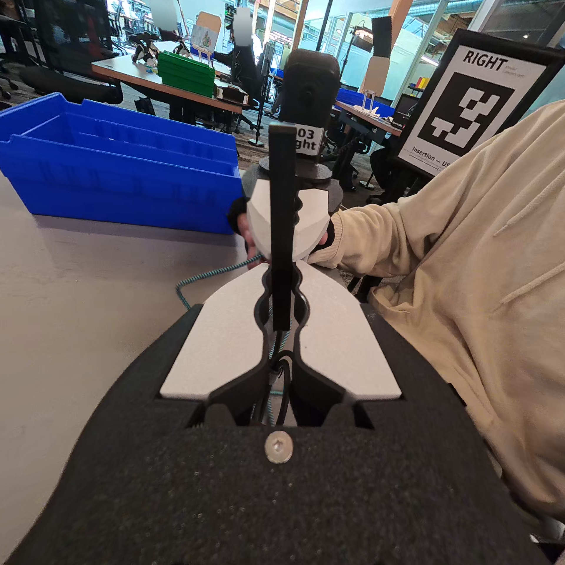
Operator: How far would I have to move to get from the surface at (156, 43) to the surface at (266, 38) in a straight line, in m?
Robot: Best guess: 3.918 m.
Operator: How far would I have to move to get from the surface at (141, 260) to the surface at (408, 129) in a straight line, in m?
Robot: Best guess: 0.818 m.
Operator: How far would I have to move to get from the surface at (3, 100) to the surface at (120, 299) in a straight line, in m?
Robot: Best guess: 3.731 m.
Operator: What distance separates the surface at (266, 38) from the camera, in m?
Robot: The surface at (266, 38) sits about 4.727 m away.
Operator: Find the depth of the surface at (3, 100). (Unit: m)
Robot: Looks like 2.313 m.
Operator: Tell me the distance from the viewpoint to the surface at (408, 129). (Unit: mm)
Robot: It's roughly 716 mm from the lens.
